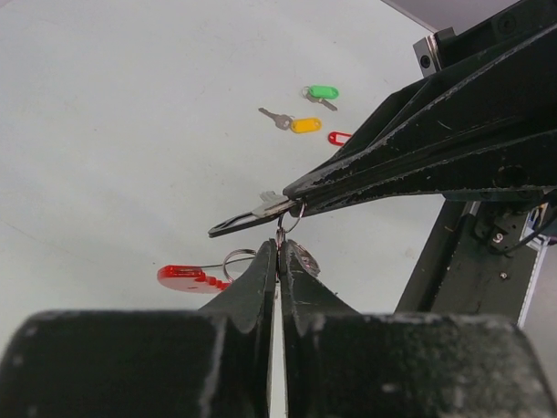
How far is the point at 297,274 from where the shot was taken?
0.10 m

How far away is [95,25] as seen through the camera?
1.759 ft

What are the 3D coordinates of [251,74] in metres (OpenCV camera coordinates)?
(-0.043, -0.210, 0.556)

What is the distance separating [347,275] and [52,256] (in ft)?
1.20

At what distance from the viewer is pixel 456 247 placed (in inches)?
20.20

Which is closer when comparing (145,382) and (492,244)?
(145,382)

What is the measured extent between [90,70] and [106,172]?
164mm

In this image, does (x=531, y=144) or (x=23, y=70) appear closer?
(x=531, y=144)

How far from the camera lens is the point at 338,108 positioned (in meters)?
0.56

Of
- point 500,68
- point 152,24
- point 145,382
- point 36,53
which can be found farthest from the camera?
point 152,24

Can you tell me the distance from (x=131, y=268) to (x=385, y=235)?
33.8 centimetres

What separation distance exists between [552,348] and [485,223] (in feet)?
0.62

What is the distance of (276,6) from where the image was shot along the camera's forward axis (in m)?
0.61

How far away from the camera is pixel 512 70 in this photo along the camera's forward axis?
0.10 m

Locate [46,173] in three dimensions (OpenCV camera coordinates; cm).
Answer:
(-29.5, -4.4, 45.0)

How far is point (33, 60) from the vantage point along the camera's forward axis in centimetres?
49.8

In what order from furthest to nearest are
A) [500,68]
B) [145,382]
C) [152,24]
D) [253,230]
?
[152,24], [253,230], [500,68], [145,382]

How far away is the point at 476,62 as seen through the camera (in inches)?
5.04

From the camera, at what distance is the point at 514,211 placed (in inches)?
21.25

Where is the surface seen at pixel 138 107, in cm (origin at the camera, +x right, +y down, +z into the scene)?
(-19.9, -14.4, 50.4)

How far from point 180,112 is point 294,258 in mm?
446

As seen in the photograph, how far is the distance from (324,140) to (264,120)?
0.09m

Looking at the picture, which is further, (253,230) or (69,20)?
(69,20)
